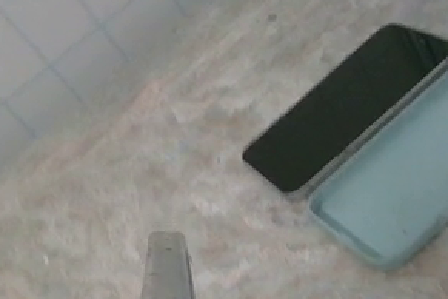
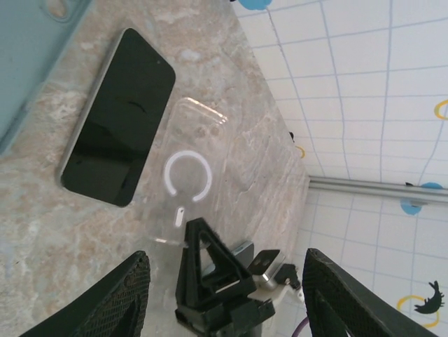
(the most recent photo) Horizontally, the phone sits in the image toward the left.
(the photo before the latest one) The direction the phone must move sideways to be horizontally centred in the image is left.
